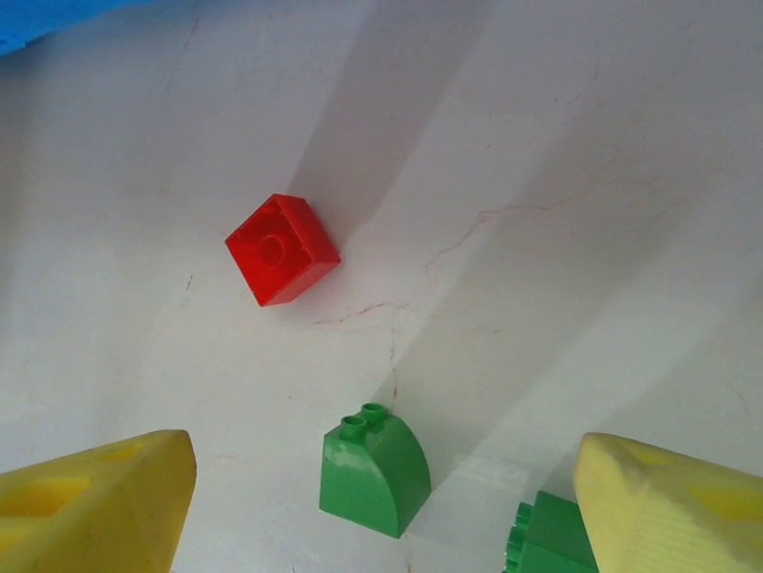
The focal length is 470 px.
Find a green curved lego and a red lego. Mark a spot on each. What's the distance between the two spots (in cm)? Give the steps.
Green curved lego: at (373, 469), depth ~ 15.7 cm
Red lego: at (281, 247), depth ~ 17.6 cm
Difference in the image plane ~ 8.3 cm
Depth difference = 17.6 - 15.7 = 1.9 cm
Total distance = sqrt(difference in the image plane**2 + depth difference**2) = sqrt(8.3**2 + 1.9**2) = 8.5 cm
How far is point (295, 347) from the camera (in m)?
0.20
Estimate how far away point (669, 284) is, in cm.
14.2
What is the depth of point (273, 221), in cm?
17.7
